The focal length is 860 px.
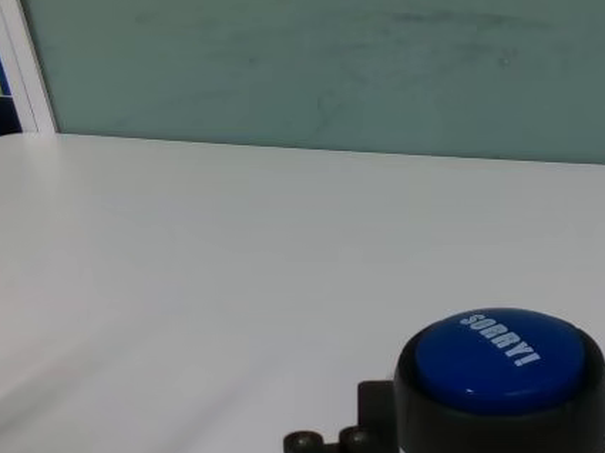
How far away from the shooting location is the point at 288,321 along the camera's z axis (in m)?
0.449

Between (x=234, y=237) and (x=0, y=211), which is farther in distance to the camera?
(x=0, y=211)

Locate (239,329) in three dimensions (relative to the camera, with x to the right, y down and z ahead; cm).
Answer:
(-3.2, 5.4, 44.6)

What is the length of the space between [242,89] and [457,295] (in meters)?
0.337

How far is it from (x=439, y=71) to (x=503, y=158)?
0.079 meters

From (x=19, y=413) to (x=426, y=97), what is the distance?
1.229 ft

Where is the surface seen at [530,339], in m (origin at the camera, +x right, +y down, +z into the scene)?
(0.085, 0.042, 0.317)

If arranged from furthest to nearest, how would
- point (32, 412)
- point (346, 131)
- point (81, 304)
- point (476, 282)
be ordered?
1. point (346, 131)
2. point (81, 304)
3. point (476, 282)
4. point (32, 412)

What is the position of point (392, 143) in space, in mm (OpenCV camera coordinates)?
(70, -65, 673)

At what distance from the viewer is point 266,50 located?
0.696 meters

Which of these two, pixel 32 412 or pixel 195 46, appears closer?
pixel 32 412

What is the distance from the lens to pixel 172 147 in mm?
772

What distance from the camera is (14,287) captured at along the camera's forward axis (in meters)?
0.533

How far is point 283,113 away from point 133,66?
6.03 inches

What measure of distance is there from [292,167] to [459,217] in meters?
0.176

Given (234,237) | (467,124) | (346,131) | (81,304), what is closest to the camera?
(81,304)

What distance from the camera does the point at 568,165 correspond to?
599 mm

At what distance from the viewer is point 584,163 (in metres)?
0.601

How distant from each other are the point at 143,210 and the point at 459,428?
0.387m

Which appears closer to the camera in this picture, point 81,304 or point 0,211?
point 81,304

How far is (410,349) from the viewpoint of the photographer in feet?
1.115

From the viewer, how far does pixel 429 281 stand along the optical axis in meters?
0.471

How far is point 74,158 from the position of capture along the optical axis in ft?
2.544
